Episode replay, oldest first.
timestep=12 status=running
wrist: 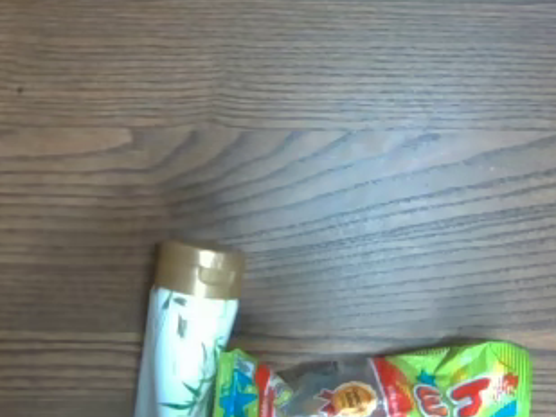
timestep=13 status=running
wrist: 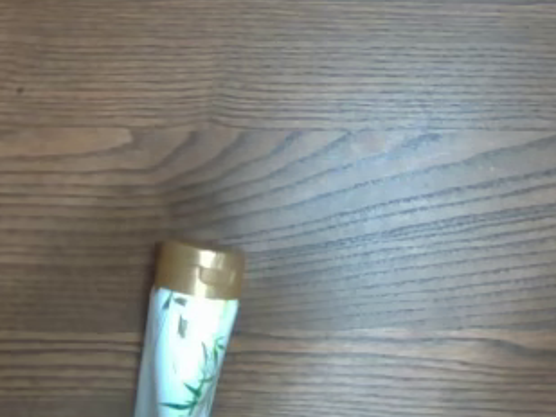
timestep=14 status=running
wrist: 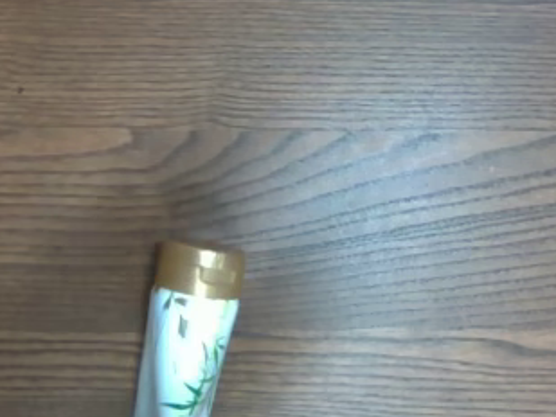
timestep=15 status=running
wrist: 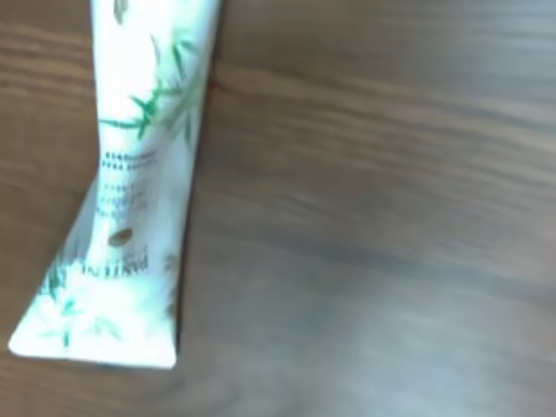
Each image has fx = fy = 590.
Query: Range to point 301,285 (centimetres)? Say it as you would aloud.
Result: Twenty-seven centimetres
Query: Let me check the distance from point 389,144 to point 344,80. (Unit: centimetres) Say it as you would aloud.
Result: Three centimetres
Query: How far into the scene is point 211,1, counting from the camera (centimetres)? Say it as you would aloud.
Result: Twenty-one centimetres
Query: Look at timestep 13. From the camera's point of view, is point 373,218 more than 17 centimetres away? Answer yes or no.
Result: Yes
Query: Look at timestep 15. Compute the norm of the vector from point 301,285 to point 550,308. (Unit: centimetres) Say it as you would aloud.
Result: Eleven centimetres
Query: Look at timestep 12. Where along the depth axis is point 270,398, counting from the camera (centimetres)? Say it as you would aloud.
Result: Thirty-one centimetres
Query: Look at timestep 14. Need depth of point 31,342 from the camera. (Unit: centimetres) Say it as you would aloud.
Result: Thirty-four centimetres
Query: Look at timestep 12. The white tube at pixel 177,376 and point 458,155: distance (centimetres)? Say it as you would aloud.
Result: Twenty-one centimetres
